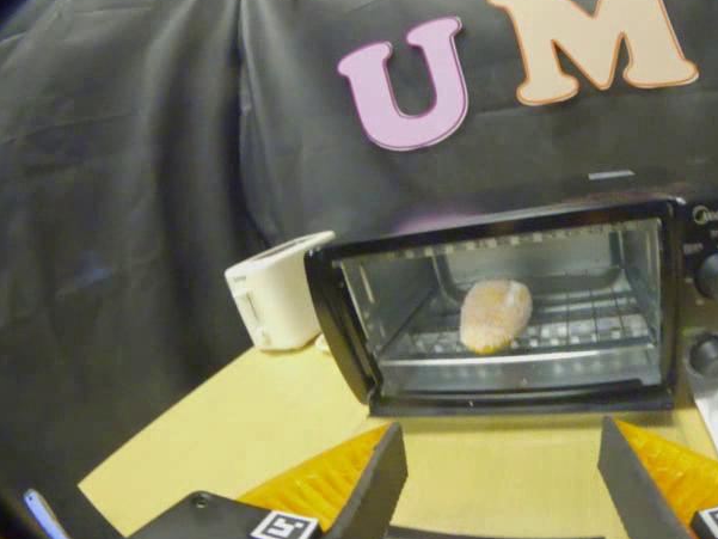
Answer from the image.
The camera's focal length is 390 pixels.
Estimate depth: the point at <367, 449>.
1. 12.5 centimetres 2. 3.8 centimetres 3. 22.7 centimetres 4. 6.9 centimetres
1. 12.5 centimetres
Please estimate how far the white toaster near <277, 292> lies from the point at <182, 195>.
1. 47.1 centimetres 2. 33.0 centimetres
1. 47.1 centimetres
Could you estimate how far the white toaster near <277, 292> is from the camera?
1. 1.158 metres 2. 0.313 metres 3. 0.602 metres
3. 0.602 metres
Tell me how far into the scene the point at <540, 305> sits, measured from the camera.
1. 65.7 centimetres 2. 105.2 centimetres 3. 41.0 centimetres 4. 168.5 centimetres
3. 41.0 centimetres
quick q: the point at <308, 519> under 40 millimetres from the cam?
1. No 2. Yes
1. No
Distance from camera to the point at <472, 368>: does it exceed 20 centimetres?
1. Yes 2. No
1. Yes
